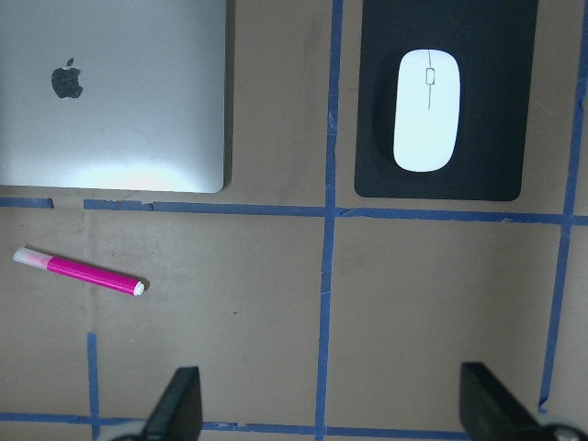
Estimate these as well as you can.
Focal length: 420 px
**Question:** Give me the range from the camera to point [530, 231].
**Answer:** 42.8cm

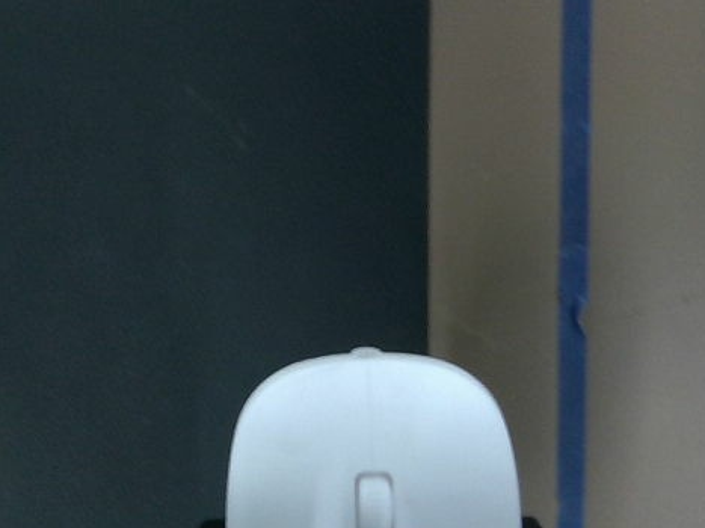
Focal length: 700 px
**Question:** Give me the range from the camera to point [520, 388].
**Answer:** 24.3cm

